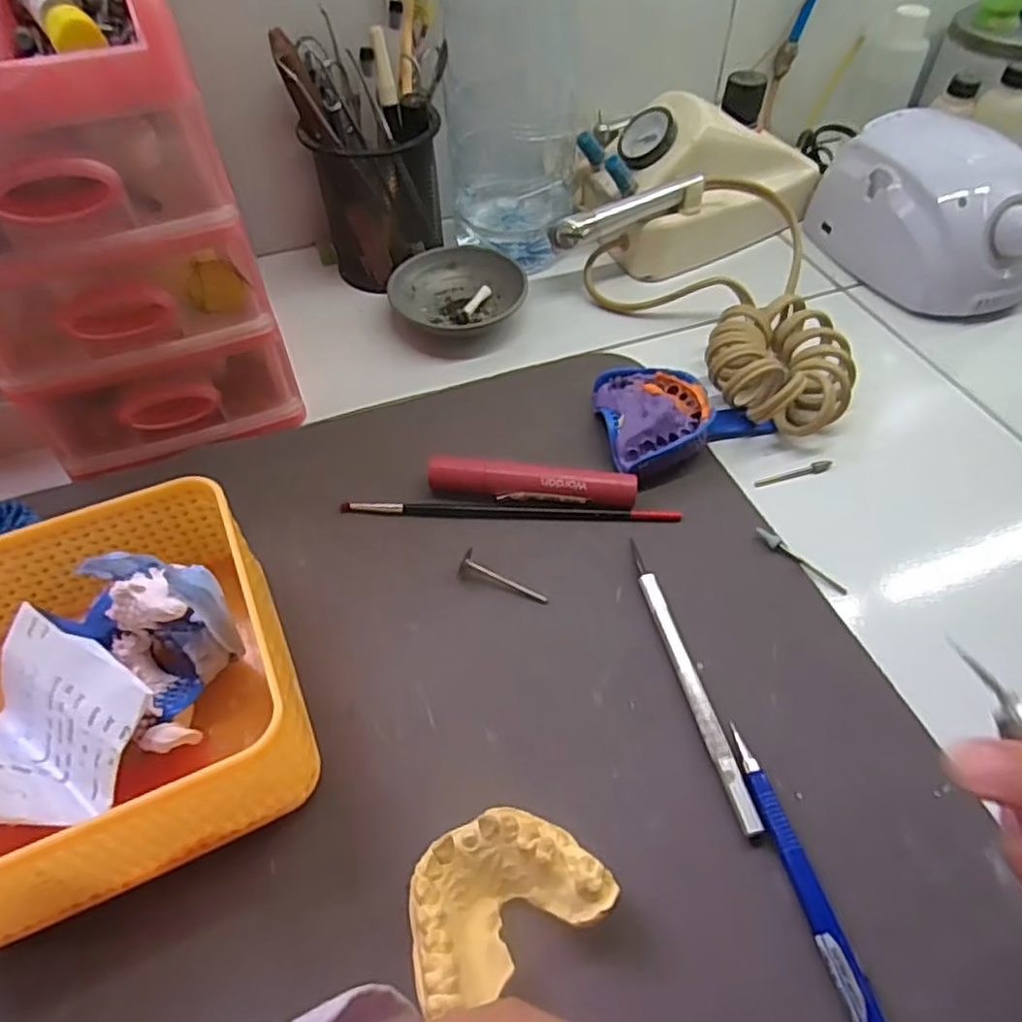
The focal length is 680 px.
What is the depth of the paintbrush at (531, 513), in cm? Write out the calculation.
Edge pixels: (339, 508), (681, 515)
True span parallel to the image plane ≈ 17.5 cm
Apparent span = √((681 - 339)² + (515 - 508)²) = 342 px
Distance from the camera = focal length × true span / apparent span = 680 × 17.5 / 342 = 34.8 cm
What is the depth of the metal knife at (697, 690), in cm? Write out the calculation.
Edge pixels: (631, 543), (757, 838)
True span parallel to the image plane ≈ 13.7 cm
Apparent span = √((757 - 631)² + (838 - 543)²) = 321 px
Distance from the camera = focal length × true span / apparent span = 680 × 13.7 / 321 = 29.0 cm
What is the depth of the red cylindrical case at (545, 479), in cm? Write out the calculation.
Edge pixels: (426, 473), (637, 493)
True span parallel to the image plane ≈ 10.9 cm
Apparent span = √((637 - 426)² + (493 - 473)²) = 212 px
Distance from the camera = focal length × true span / apparent span = 680 × 10.9 / 212 = 35.0 cm
